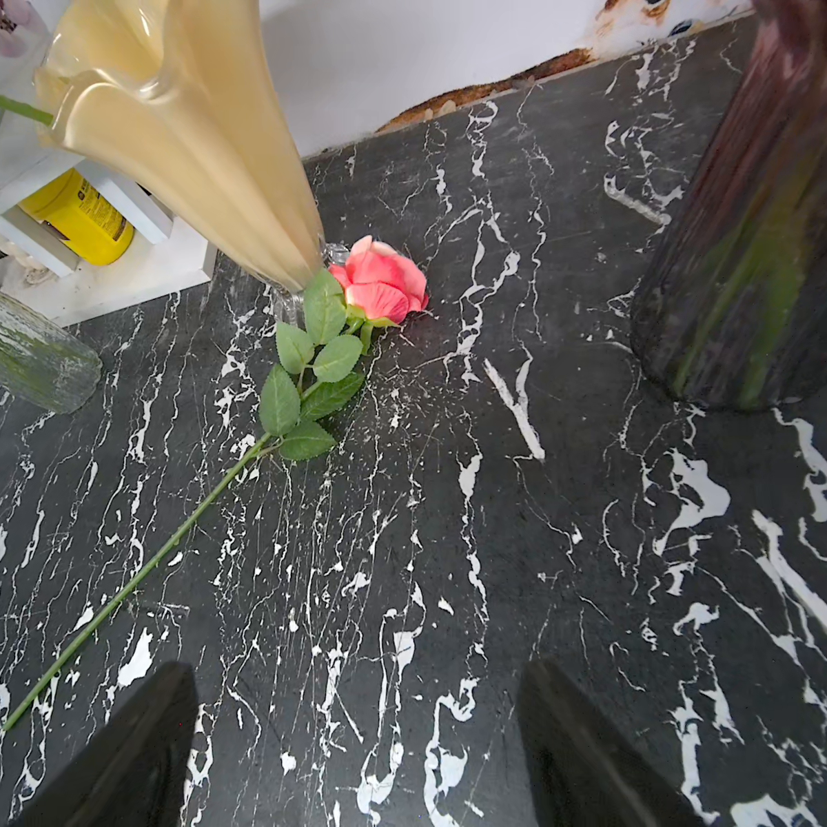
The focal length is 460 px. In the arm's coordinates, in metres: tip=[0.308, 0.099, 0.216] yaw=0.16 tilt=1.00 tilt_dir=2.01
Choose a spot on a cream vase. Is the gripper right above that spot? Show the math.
Cream vase: pixel (188, 129)
Where the gripper would land: (507, 680)
Offset right in the image: about -0.104 m
Offset up in the image: about 0.234 m
Image right, in the arm's axes = (cos(yaw), sin(yaw)) = (cos(0.16), sin(0.16)) = (0.987, 0.159)
Image up, in the arm's axes = (-sin(yaw), cos(yaw)) = (-0.159, 0.987)
Move = offset right * image right + offset up * image up = -0.104 * (0.987, 0.159) + 0.234 * (-0.159, 0.987) = (-0.140, 0.214) m
Target = tip + move = (0.308, 0.099) + (-0.140, 0.214) = (0.168, 0.313) m
Distance to move = sqrt((-0.140)^2 + 0.214^2) = 0.256 m
Lined up (within 0.02 m)? 0.256 >= 0.02, so no
